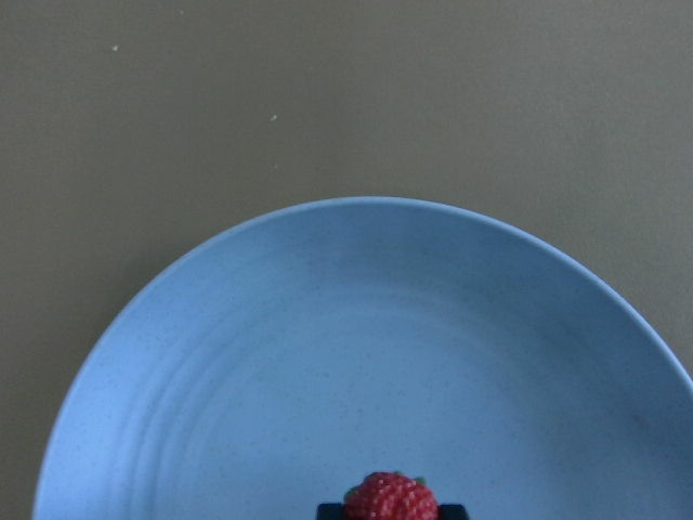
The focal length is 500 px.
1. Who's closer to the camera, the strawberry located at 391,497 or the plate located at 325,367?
the strawberry
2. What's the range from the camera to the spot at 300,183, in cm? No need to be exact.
21 centimeters
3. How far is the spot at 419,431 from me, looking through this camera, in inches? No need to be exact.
7 inches
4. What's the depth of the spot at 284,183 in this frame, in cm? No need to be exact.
21 centimeters
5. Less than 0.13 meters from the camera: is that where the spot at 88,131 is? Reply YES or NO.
NO
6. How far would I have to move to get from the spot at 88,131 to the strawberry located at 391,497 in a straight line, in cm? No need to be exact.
20 centimeters
